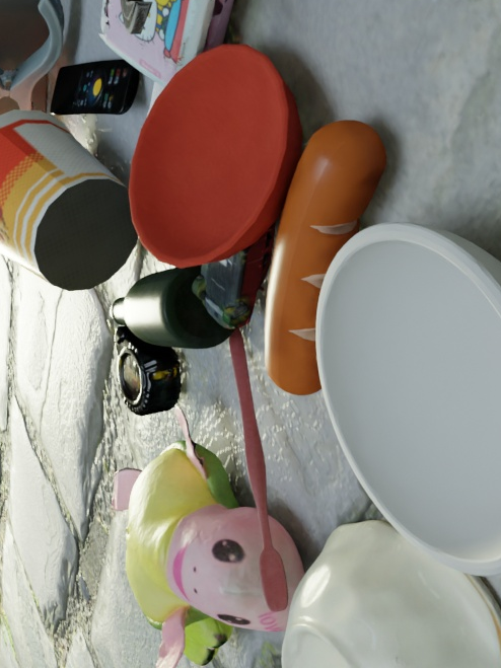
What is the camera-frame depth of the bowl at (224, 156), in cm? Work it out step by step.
Opposite edges: (217, 46), (217, 261)
Actual size across the line of sight ≈ 11.7 cm
Size in the image = 261 - 46 = 215 px
Focal length ≈ 930 px
Distance = focal length × actual size / size in the image = 930 × 11.7 / 215 = 50.6 cm
